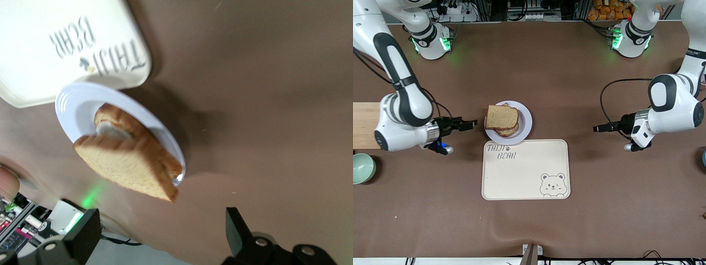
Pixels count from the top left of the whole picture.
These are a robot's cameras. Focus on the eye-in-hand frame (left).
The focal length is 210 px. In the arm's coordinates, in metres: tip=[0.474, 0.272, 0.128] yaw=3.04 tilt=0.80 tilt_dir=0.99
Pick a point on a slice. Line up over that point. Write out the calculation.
Slice: at (124, 163)
Where the gripper would land: (215, 110)
Offset right in the image ≈ -0.084 m
Offset up in the image ≈ -0.053 m
Image right, in the arm's axes = (cos(yaw), sin(yaw)) = (cos(3.04), sin(3.04)) = (-0.995, 0.101)
Image up, in the arm's axes = (-sin(yaw), cos(yaw)) = (-0.101, -0.995)
Move = offset right × image right + offset up × image up = -0.084 × (-0.995, 0.101) + (-0.053) × (-0.101, -0.995) = (0.089, 0.044) m
Target = tip + move = (0.474, 0.272) + (0.089, 0.044) = (0.563, 0.316) m
Distance to move = √(0.089² + 0.044²) = 0.099 m
Already lined up (within 0.02 m)? 0.099 ≥ 0.02, so no
